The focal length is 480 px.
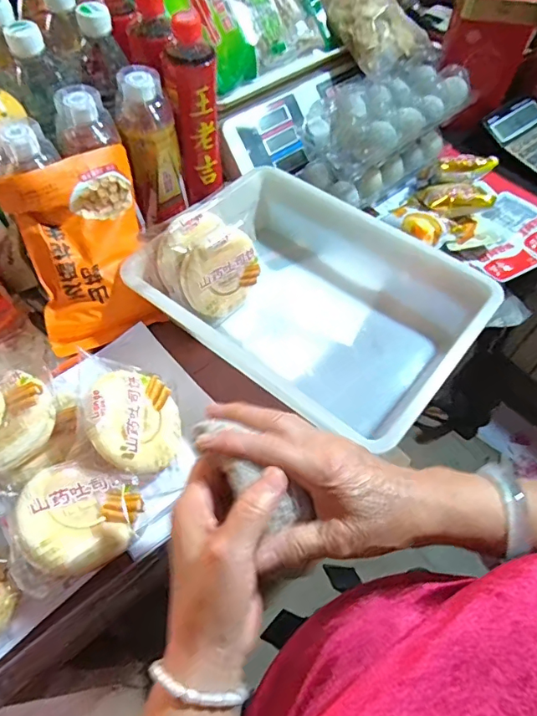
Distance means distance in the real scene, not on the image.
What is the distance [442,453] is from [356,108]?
104.6 centimetres

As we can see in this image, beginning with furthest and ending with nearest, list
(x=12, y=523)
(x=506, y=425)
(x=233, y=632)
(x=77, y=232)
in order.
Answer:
(x=506, y=425) > (x=77, y=232) > (x=12, y=523) > (x=233, y=632)

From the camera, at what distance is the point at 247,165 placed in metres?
0.67

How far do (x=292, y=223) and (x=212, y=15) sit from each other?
11.28 inches

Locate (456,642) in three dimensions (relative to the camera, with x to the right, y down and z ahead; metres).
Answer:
(0.082, 0.125, 0.211)

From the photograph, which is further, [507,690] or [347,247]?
[347,247]

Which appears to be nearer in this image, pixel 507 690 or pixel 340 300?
pixel 507 690

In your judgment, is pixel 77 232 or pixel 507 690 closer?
pixel 507 690

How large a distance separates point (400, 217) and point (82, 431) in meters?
0.47

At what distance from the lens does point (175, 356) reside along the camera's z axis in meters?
0.54

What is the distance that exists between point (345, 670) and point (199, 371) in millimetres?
330

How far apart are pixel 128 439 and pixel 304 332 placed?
23.3 centimetres

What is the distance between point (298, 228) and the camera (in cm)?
62.1

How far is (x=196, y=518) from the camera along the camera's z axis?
0.28 m

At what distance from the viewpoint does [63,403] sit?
467 mm

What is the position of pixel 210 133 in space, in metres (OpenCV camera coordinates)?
(-0.072, -0.277, 0.594)

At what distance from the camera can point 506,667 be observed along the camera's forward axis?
0.625ft

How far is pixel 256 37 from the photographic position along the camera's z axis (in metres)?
0.64

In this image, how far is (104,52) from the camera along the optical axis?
533 mm

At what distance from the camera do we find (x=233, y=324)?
554 mm

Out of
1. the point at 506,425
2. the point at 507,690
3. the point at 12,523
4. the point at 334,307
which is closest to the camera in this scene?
the point at 507,690

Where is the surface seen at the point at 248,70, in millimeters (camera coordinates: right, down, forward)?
(-28, -393, 658)

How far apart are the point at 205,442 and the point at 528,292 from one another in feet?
3.77
